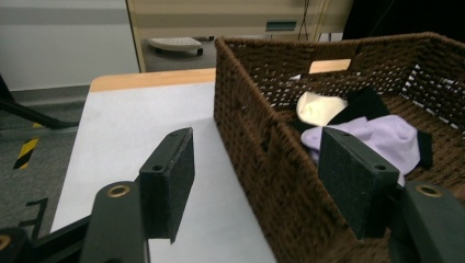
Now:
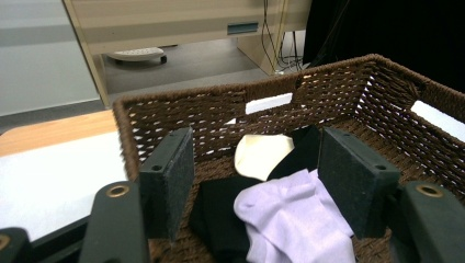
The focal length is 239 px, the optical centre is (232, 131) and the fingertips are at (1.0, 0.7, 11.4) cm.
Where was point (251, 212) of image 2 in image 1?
[316, 142]
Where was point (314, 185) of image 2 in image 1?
[371, 130]
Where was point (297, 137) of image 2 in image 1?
[352, 96]
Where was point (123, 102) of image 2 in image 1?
[224, 40]
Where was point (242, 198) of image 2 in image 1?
[309, 133]
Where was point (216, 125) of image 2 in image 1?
[284, 77]
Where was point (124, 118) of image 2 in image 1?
[229, 50]
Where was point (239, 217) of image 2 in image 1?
[306, 145]
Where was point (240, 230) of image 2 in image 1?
[307, 154]
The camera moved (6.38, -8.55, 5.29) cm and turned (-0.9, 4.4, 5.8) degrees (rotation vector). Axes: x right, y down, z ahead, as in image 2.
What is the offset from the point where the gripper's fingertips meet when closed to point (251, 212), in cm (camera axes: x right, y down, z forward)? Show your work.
Match in image 1: (316, 142)
Lens distortion: small
Without the rotation = (316, 142) rotated by (0.9, -4.4, -5.8) degrees = (296, 131)
Shift in y = 131 − 212 = -81 px
Pixels from centre = 131 − 131 = 0 px
Depth = (focal length × move down − pixels from centre × move ahead) / shift = (239 × (-8.55) − 0 × 5.29) / (-81) = (-2043.45 − 0) / (-81) = -2043.45 / (-81) = 25.2 cm
Right of the camera = (x − centre x) × depth / focal length = (251 − 232) × 25.2 / 239 = 2.0 cm
Down from the camera = (y − centre y) × depth / focal length = (212 − 131) × 25.2 / 239 = 8.5 cm
From the fingertips = (right, down, depth) − fingertips = (2.0, 8.5, 25.2) − (1.0, 0.7, 11.4) = (1.0, 7.8, 13.8) cm
Would the fingertips close on that exact spot? no
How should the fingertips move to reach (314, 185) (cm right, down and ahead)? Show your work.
Match in image 1: (371, 130)
Lens distortion: small
Without the rotation = (371, 130) rotated by (0.9, -4.4, -5.8) degrees = (347, 114)
Shift in y = 114 − 185 = -71 px
Pixels from centre = 114 − 131 = -17 px
Depth = (focal length × move down − pixels from centre × move ahead) / shift = (239 × (-8.55) − (-17) × 5.29) / (-71) = (-2043.45 − (-89.93)) / (-71) = -1953.52 / (-71) = 27.5 cm
Right of the camera = (x − centre x) × depth / focal length = (314 − 232) × 27.5 / 239 = 9.4 cm
Down from the camera = (y − centre y) × depth / focal length = (185 − 131) × 27.5 / 239 = 6.2 cm
From the fingertips = (right, down, depth) − fingertips = (9.4, 6.2, 27.5) − (1.0, 0.7, 11.4) = (8.4, 5.5, 16.1) cm
Would the fingertips close on that exact spot? no
